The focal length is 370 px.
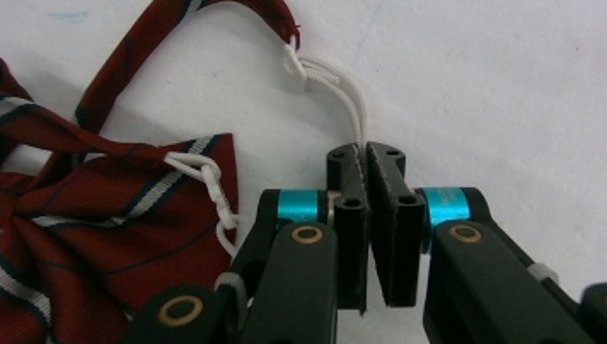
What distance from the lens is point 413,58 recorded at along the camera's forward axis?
114 millimetres

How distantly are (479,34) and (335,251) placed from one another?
0.298ft

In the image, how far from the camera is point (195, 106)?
4.64 inches

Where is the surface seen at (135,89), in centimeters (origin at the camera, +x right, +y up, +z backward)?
(-5.3, 2.6, -11.9)

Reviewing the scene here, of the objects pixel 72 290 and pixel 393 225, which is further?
pixel 72 290

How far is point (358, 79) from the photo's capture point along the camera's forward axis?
0.376 ft

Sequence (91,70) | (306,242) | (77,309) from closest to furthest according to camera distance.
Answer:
(306,242)
(77,309)
(91,70)

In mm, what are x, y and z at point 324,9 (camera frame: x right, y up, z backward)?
(7, 52, -117)

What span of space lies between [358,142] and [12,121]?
0.299ft

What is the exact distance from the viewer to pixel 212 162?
99 millimetres

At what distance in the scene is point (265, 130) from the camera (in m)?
0.116

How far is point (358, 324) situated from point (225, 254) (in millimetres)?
44

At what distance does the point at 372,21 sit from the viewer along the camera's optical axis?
11.6 cm

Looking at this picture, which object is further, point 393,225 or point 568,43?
point 568,43

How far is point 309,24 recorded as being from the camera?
11.7 cm

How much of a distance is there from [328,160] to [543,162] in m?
0.070

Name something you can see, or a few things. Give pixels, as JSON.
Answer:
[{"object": "white cord", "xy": [343, 92]}]

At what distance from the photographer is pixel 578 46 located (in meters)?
0.111
